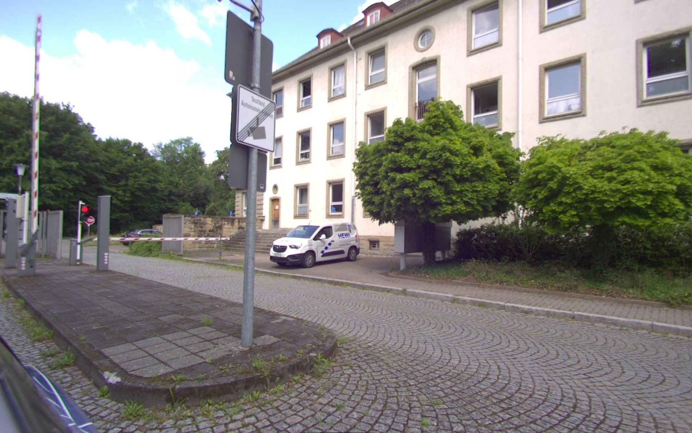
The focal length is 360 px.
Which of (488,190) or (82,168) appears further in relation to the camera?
(82,168)

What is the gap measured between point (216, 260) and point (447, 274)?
11603mm

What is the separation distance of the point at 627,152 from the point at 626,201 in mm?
1395

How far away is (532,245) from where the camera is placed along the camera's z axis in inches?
500

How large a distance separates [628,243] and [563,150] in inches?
177

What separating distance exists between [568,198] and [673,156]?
197 cm

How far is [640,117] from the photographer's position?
11.9 meters

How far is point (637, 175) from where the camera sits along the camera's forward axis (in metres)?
7.44

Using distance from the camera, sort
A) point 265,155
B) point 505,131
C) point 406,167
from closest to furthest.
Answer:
point 406,167 < point 505,131 < point 265,155

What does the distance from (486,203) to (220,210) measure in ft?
185

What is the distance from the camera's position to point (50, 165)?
4672 centimetres

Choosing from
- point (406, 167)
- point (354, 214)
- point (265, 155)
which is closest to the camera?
point (406, 167)

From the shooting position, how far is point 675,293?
25.2 feet

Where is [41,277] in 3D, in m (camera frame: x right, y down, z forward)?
(-7.74, 1.57, 9.31)

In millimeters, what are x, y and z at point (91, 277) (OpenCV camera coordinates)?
(-6627, 1596, 9554)

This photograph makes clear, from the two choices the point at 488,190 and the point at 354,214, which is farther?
the point at 354,214

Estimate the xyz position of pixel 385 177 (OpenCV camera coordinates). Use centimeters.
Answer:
(140, -115, 1133)

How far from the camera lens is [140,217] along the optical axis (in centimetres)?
6550

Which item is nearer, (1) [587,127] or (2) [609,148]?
(2) [609,148]

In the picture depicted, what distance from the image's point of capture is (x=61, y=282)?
8.39m

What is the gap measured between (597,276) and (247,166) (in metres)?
23.9

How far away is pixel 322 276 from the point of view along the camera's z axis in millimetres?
12386

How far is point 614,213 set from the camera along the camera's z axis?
7.96m
